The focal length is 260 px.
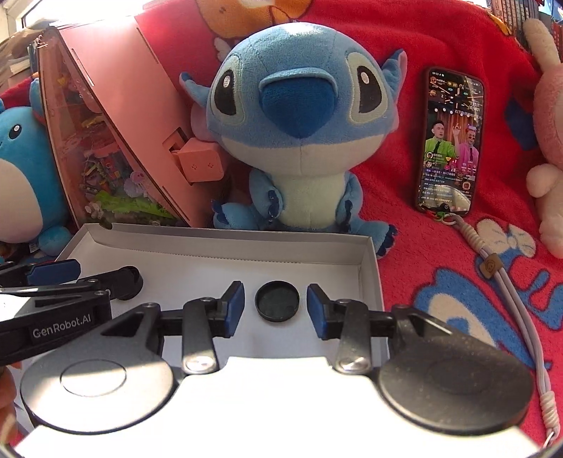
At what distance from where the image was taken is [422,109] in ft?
0.766

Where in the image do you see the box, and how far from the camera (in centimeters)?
[228,239], 21.6 centimeters

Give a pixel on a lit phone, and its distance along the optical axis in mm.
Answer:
(449, 140), 234 mm

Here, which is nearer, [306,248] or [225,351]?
[225,351]

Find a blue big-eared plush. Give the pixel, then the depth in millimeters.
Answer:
[303,133], 157 millimeters

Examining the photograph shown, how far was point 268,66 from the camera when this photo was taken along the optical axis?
0.459 feet

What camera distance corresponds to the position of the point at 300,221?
0.690 feet

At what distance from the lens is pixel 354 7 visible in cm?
19.6

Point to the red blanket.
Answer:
(441, 247)

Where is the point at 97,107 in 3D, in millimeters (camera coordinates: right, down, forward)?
(-141, -92, 150)

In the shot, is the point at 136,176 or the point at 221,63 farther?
the point at 221,63

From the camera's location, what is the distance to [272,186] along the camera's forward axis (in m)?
0.207

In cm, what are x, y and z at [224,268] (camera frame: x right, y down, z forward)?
(-4.9, 3.4, 22.3)

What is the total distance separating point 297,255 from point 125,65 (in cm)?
22.9

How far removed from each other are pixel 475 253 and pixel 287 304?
193 mm

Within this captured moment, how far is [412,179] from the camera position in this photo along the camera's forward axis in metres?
0.269

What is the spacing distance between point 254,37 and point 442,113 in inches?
8.14

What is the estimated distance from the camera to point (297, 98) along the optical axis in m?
0.142

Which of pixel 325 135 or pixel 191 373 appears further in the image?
pixel 325 135

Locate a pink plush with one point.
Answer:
[550,140]

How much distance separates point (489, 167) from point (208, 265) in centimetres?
33.6

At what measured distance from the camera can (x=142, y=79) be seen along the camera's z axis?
191 mm
